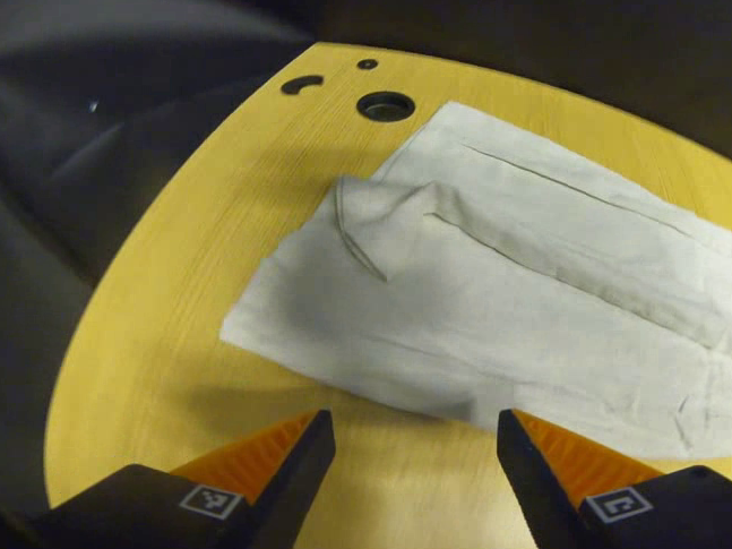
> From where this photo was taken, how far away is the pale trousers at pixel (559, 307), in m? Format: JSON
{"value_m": 0.202}
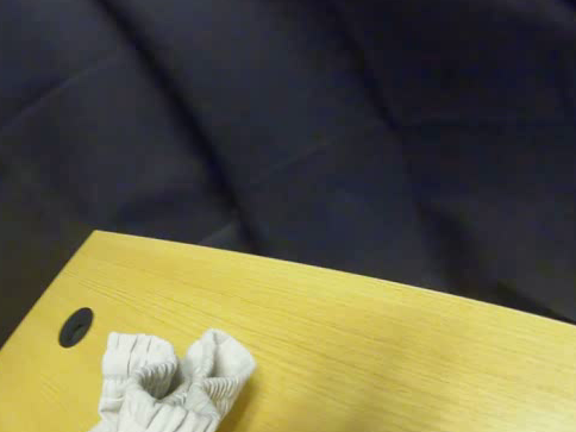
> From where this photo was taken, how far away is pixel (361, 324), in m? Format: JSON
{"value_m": 0.244}
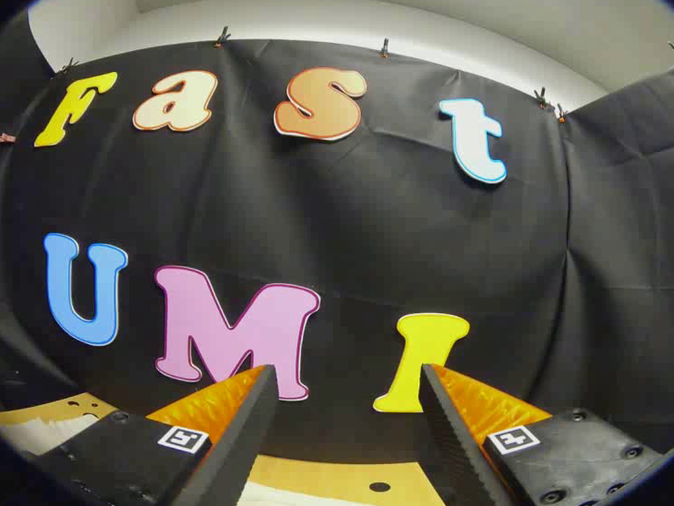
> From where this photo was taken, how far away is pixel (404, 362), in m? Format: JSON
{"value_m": 0.576}
